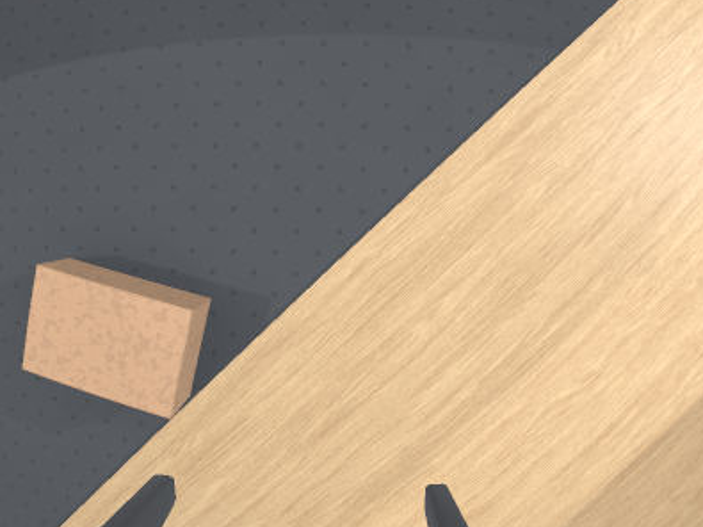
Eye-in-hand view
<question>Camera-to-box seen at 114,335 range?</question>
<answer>Roughly 22.5 centimeters</answer>
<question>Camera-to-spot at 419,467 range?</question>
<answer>Roughly 111.3 centimeters</answer>
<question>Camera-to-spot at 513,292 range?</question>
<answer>Roughly 108.3 centimeters</answer>
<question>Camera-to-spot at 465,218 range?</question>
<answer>Roughly 106.9 centimeters</answer>
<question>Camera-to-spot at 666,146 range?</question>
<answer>Roughly 105.8 centimeters</answer>
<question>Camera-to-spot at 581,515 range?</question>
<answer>Roughly 112.9 centimeters</answer>
